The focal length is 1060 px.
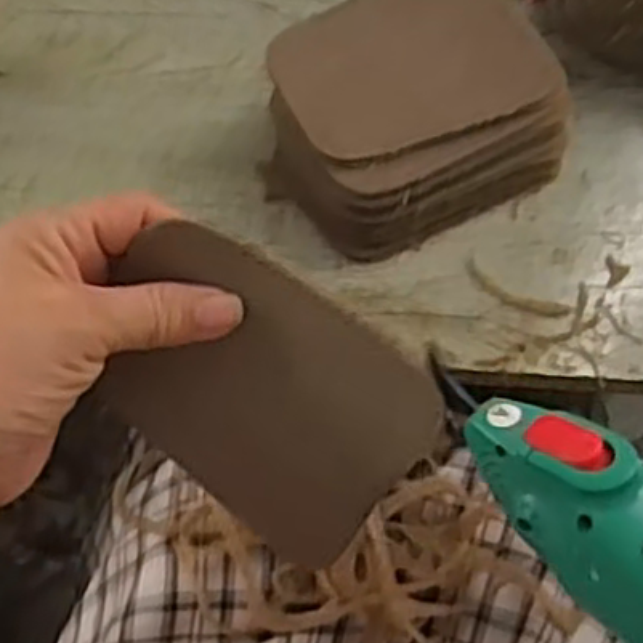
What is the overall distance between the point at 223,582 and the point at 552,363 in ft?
0.552

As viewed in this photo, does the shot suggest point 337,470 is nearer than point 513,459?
No

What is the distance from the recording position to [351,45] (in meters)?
0.490

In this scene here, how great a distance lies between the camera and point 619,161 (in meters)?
0.519

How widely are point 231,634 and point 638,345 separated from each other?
8.41 inches

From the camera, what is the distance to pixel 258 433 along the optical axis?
35.9 cm

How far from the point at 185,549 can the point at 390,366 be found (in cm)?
14.9

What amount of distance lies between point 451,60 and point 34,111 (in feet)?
0.688

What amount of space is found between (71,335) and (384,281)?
7.85 inches

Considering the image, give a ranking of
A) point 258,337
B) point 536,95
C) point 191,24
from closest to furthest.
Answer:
point 258,337 → point 536,95 → point 191,24

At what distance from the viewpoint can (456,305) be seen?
48.4 cm

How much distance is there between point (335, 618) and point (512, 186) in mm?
213

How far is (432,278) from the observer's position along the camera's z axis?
0.490m

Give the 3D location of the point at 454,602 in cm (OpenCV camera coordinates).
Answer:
(5.5, 11.6, 45.4)

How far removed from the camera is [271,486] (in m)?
0.362

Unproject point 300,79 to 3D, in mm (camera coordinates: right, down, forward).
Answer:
(-10, -112, 484)

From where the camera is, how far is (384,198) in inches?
18.49

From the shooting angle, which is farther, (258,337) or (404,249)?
(404,249)

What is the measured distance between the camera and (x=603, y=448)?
30.1 cm

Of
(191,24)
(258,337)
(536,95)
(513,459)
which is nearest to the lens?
(513,459)

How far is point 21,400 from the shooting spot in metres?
0.313

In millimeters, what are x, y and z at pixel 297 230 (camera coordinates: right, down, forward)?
(-11, -43, 499)

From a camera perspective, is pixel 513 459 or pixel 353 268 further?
pixel 353 268
